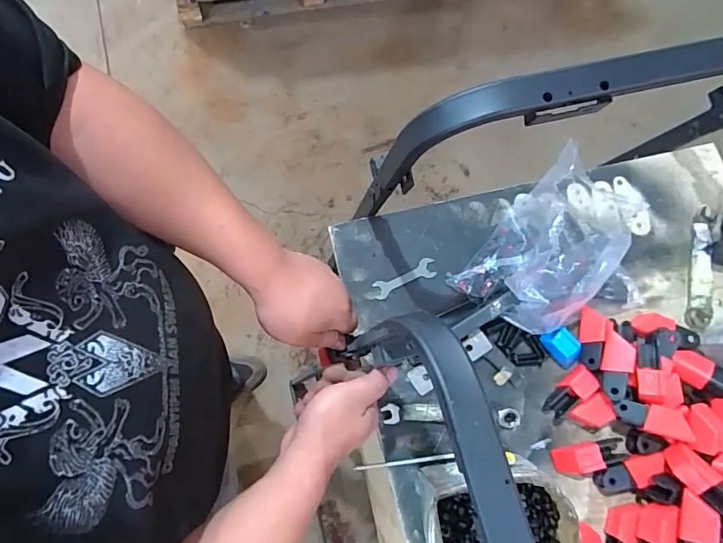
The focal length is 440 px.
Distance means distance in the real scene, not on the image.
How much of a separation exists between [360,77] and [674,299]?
4.209 feet

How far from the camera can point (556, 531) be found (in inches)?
22.30

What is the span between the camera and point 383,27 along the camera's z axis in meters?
1.775

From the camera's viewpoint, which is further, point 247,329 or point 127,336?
point 247,329

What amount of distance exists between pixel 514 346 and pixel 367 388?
0.973 feet

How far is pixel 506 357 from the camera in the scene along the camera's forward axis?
0.640m

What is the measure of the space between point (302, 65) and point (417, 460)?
152.2 cm

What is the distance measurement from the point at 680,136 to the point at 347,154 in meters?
1.029

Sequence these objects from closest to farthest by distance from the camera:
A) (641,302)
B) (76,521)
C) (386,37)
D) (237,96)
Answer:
(76,521), (641,302), (237,96), (386,37)

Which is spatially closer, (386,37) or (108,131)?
(108,131)

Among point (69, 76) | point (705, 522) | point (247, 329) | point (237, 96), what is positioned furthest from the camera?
point (237, 96)

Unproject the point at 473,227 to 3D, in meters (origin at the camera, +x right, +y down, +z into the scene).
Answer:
(0.164, -0.067, 0.688)

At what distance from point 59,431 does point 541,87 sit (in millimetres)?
428

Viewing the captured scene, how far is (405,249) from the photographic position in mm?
669

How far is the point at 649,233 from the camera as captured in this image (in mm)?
724

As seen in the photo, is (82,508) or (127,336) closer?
(82,508)

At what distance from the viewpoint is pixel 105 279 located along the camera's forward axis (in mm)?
286

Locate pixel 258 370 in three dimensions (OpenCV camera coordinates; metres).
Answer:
(-0.311, 0.294, 1.302)

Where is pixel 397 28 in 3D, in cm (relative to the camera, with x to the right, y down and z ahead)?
(13.6, -96.9, 177.3)

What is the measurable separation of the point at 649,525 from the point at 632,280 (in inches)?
12.54

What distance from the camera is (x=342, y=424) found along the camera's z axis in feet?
1.349

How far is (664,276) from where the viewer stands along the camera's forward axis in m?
0.709

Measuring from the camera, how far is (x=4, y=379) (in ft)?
0.710
